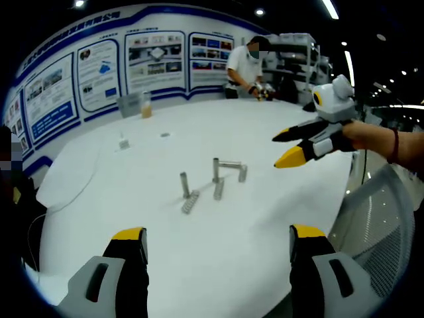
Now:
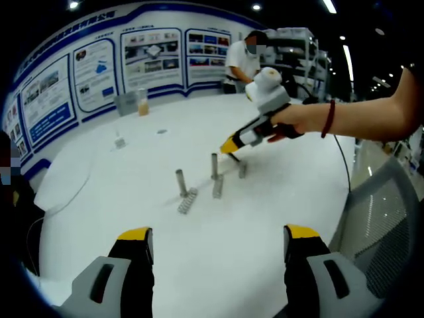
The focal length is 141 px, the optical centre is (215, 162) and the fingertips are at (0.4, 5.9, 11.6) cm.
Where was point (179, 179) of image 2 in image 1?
[183, 181]
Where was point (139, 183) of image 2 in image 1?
[143, 184]
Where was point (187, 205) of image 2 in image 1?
[189, 205]
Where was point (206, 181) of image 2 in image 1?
[207, 184]
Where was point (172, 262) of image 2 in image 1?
[174, 259]
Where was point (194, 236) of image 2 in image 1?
[196, 235]
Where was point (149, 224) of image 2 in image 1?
[146, 224]
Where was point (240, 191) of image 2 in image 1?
[240, 193]
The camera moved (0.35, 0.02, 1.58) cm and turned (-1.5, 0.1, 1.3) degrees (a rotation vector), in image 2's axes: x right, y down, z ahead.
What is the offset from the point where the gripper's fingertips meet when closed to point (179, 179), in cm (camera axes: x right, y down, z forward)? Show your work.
In image 1: (183, 181)
Lens distortion: small
Corrected for the turn = (183, 181) rotated by (1.5, -0.1, -1.3) degrees = (183, 178)
Parallax in x = 183 - 179 = 4 px, too small to triangulate
Depth by eye ≈ 22.9 cm
Right of the camera ≈ -6.0 cm
Down from the camera ≈ 2.8 cm
Offset = (right, down, depth) - fingertips = (-6.0, 2.8, 22.9) - (0.4, 5.9, 11.6) = (-6.4, -3.1, 11.3) cm
If I closed now, would that point be between the fingertips? no
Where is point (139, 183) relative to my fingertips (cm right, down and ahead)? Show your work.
In image 1: (143, 184)
Lens distortion: too large to triangulate
Depth by eye ≈ 28.1 cm
Right of the camera ≈ -17.1 cm
Down from the camera ≈ 4.8 cm
Offset = (right, down, depth) - fingertips = (-17.1, 4.8, 28.1) - (0.4, 5.9, 11.6) = (-17.5, -1.1, 16.5) cm
If I closed now, would that point be between the fingertips? no
